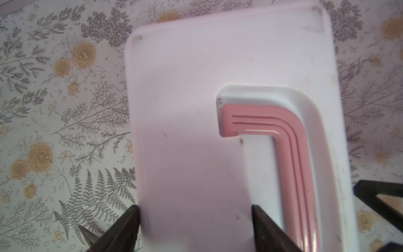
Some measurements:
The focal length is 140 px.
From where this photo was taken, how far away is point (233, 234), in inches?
3.4 in

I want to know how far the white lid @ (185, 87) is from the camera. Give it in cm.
9.4 cm

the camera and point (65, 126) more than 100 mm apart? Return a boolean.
True

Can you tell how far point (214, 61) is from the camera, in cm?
9.5 cm

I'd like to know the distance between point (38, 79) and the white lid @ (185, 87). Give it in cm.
29.8 cm

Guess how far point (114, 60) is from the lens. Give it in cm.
22.8 cm

